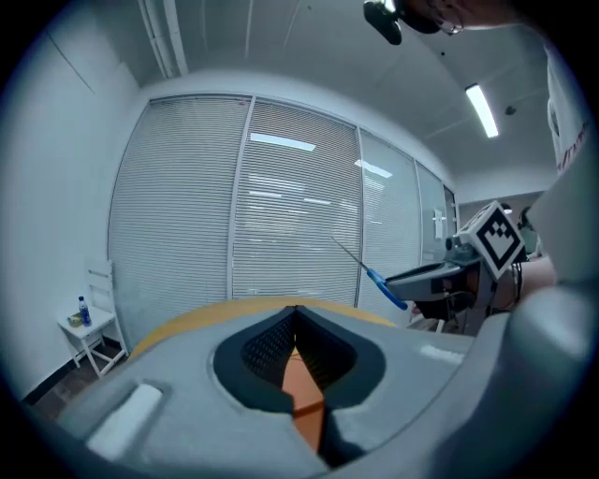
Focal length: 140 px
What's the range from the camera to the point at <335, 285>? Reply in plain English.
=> Around 1.17m.
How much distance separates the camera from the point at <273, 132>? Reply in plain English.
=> 1.02m.
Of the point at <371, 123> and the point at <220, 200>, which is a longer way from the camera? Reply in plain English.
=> The point at <371, 123> is the farther one.
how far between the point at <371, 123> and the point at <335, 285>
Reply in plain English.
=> Best guess: 1.96m.
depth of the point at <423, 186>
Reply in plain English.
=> Close to 1.68m.
